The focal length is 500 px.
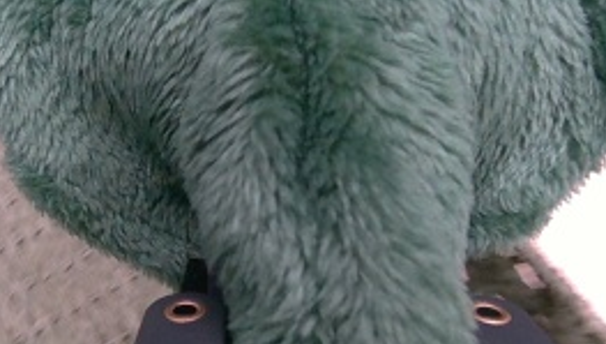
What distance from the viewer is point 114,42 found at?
0.08 meters

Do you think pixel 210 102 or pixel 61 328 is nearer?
pixel 210 102

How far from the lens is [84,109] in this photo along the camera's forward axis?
8.3 cm

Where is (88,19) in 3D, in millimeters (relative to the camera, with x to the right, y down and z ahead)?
(-34, -24, 79)

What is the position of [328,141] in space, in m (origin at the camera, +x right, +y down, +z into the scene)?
(0.003, -0.004, 0.070)

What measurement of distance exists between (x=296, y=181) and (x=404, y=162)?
1.5 centimetres

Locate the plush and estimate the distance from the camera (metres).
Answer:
(344, 271), 0.067 metres

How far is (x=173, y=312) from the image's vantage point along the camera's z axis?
0.08m

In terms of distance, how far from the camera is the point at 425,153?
0.233 feet

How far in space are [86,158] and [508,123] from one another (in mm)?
72

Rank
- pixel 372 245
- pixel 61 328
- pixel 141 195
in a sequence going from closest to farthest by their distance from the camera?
pixel 372 245, pixel 141 195, pixel 61 328

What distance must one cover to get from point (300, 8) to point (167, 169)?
1.34 inches

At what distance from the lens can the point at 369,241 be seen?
2.65 inches

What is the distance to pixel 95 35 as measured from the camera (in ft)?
0.26

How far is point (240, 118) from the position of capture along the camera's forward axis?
0.07 meters

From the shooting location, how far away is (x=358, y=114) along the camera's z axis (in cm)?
7.0

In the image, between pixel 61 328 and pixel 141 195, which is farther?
pixel 61 328

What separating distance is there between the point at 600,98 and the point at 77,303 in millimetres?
242
